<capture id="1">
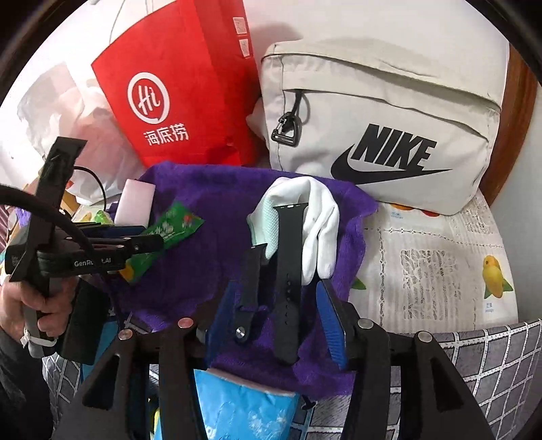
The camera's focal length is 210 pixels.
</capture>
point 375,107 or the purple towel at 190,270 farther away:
the purple towel at 190,270
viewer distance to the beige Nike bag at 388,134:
173 millimeters
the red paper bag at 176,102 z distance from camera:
205 millimeters
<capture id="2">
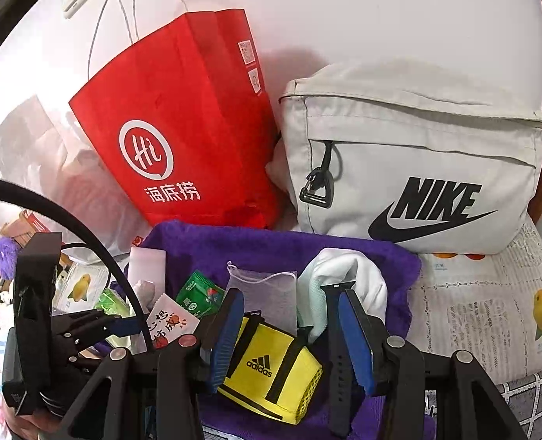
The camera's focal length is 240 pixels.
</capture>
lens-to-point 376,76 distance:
185 millimeters
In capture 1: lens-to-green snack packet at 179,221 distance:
249 millimeters
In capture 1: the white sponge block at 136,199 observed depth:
247 millimeters
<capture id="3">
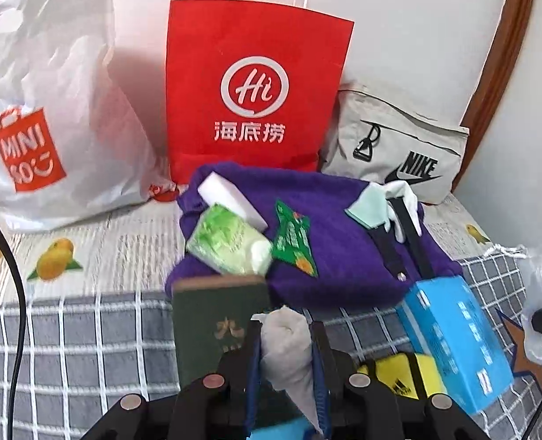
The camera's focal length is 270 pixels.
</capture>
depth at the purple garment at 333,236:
358 millimeters
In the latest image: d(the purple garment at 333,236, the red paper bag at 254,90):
220 millimeters
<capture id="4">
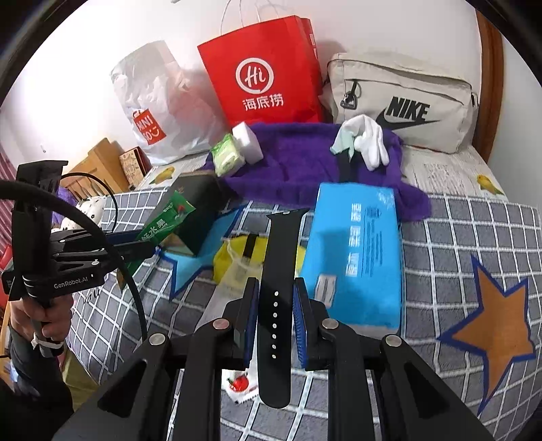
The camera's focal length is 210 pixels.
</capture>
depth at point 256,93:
380 millimeters
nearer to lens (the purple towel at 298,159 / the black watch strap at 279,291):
the black watch strap
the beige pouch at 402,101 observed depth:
284 millimeters
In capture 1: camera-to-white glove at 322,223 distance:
166 millimeters
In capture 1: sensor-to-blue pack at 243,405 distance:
92 millimeters
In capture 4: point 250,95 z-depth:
386 millimeters
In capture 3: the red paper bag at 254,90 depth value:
323 millimeters
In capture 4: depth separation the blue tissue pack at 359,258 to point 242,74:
186 millimeters
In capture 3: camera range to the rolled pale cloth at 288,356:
94 millimeters
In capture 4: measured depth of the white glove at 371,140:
279 millimeters
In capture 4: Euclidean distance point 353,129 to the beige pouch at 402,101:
136 millimeters
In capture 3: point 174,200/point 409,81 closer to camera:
point 174,200
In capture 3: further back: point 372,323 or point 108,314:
point 372,323
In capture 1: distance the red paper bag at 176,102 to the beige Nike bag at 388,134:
250 millimeters
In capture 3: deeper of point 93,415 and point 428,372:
point 428,372
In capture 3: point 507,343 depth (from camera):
261 millimeters
